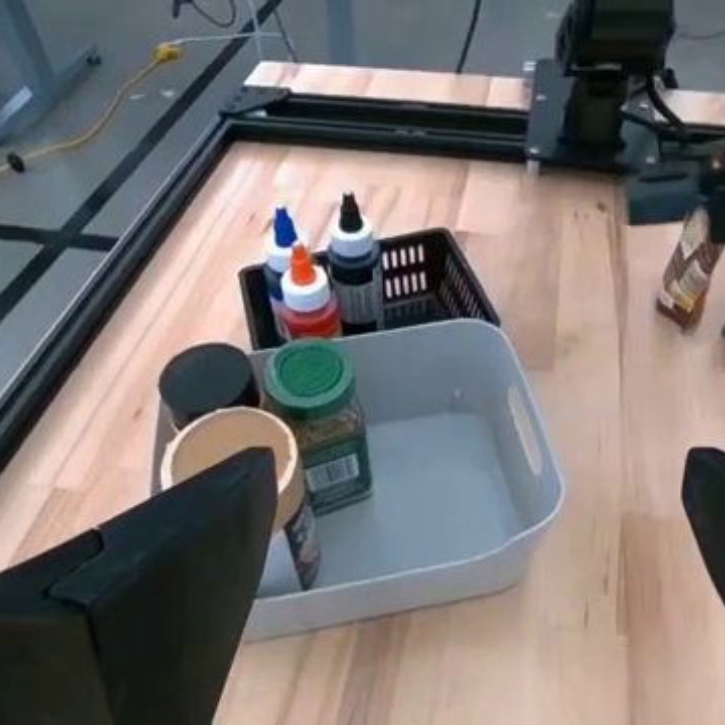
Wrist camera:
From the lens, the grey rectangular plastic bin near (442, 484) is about forty centimetres away.
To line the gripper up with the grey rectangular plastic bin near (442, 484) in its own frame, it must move fifteen centimetres down.
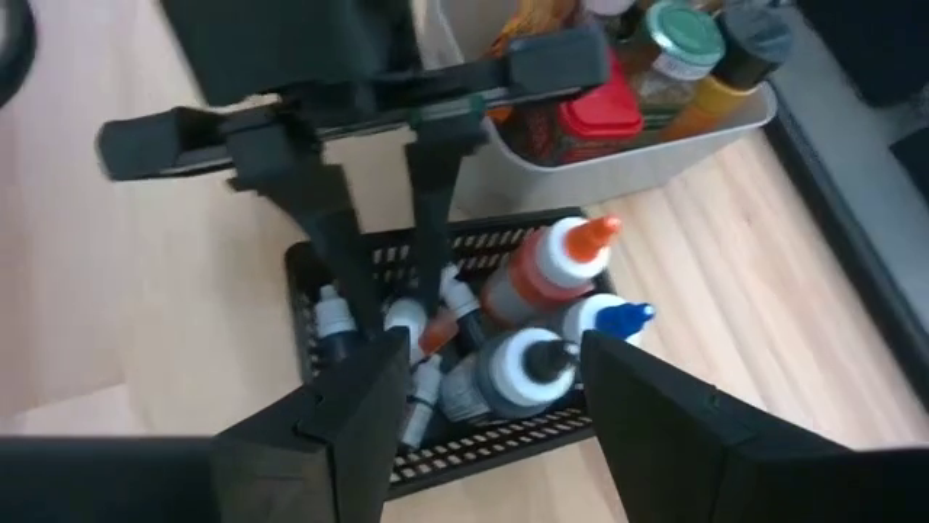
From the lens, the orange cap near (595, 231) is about eighteen centimetres away.
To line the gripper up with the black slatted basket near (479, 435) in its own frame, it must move eleven centimetres down.
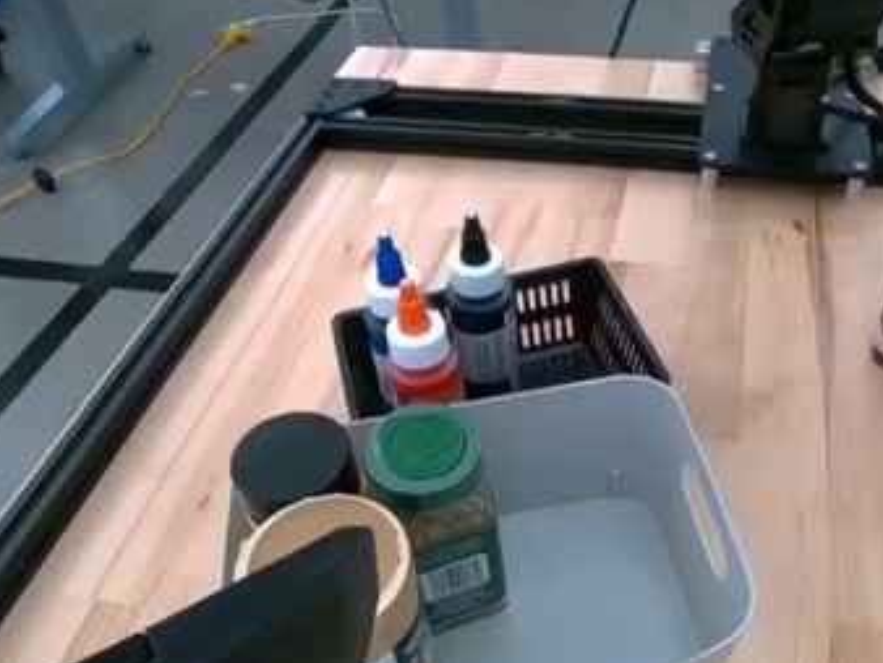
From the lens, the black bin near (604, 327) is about forty-eight centimetres away.
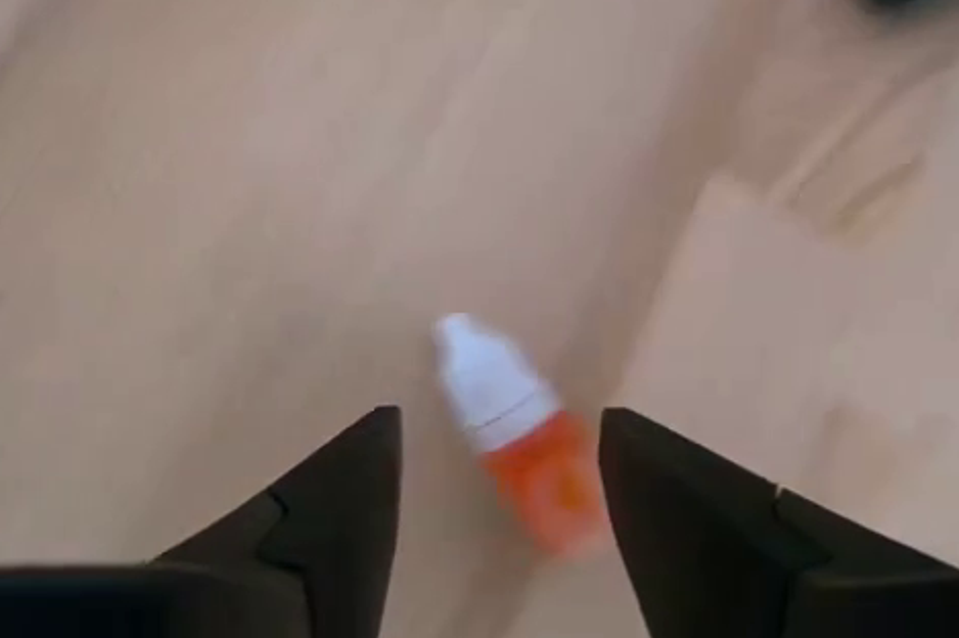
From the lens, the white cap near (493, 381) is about thirteen centimetres away.
